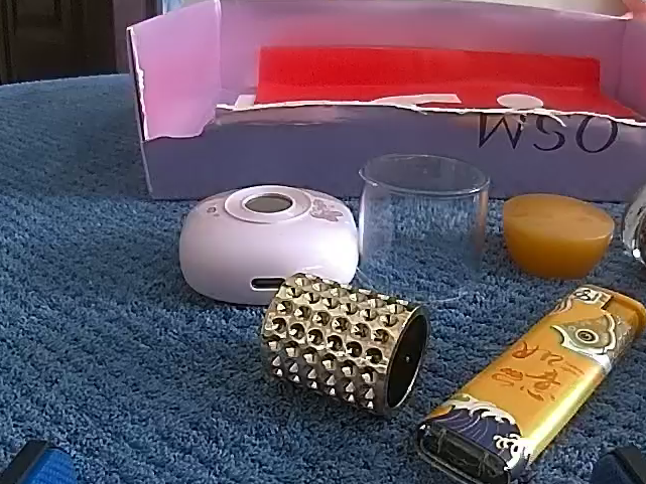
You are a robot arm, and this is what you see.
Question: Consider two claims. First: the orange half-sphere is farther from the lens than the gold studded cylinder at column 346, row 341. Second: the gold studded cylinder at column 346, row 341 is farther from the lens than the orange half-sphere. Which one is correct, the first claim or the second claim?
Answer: the first claim

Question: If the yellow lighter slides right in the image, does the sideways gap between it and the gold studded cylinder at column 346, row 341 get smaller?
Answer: no

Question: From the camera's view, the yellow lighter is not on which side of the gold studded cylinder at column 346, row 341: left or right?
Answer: left

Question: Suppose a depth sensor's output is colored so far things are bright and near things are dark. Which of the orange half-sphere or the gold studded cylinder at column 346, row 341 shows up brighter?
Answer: the orange half-sphere

